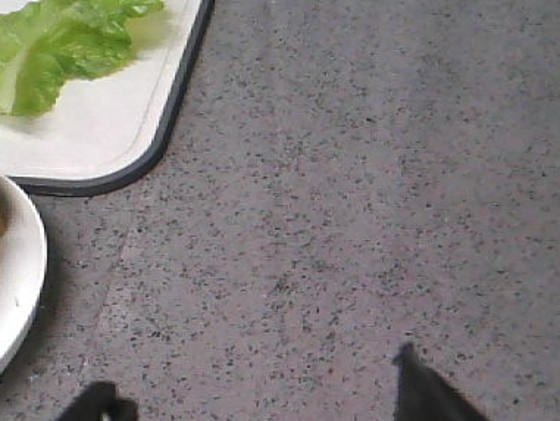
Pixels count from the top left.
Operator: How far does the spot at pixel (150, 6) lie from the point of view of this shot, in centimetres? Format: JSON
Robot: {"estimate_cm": 46.2}
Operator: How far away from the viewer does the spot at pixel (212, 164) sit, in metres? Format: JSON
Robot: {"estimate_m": 0.407}
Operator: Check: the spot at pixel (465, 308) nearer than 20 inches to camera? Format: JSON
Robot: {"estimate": true}
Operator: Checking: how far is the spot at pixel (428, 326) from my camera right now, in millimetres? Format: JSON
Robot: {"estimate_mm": 331}
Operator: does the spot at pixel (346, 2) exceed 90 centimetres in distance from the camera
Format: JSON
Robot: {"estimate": false}
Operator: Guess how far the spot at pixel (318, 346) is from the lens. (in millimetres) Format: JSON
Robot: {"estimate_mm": 323}
